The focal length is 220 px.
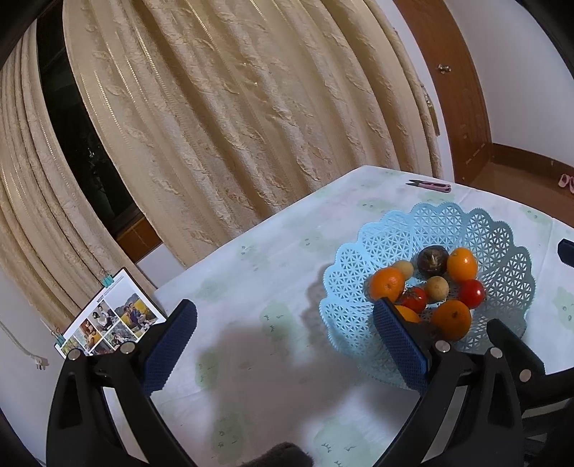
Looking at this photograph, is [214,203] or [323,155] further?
[323,155]

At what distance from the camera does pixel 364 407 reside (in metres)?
0.14

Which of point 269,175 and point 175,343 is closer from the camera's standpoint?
point 175,343

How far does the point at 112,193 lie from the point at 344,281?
0.98 metres

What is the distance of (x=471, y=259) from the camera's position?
160mm

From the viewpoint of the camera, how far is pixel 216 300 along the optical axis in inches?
14.47

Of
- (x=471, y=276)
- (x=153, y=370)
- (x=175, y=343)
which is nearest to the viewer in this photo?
(x=153, y=370)

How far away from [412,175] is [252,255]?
1.251 ft

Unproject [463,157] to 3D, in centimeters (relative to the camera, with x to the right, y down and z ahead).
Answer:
(133.7, -59.6, 116.7)

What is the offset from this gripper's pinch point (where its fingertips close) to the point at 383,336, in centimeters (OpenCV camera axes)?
(4.9, 1.4, -3.6)

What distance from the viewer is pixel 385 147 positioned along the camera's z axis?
748mm

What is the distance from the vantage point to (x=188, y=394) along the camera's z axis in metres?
0.22

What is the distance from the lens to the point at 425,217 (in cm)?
23.3

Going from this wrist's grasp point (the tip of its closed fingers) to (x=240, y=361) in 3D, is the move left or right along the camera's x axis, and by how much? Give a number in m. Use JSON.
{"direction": "left", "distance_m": 0.056}

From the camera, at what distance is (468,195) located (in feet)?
0.90

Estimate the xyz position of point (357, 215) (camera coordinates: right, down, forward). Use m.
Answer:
(0.132, -0.039, 0.383)

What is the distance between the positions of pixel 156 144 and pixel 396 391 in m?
0.73

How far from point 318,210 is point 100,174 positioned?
940 mm

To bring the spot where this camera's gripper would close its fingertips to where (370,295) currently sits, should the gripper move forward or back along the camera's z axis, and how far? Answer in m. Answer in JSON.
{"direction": "forward", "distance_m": 0.085}

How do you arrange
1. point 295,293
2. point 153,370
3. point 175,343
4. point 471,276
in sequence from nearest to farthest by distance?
point 153,370
point 175,343
point 471,276
point 295,293

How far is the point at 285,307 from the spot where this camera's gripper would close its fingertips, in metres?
0.17

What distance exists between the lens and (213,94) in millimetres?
476

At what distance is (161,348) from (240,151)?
0.57 metres

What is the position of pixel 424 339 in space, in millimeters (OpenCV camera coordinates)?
(56, 41, 69)

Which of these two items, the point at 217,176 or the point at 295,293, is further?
the point at 217,176

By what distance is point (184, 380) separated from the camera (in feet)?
0.80

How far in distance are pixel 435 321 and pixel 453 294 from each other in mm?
59
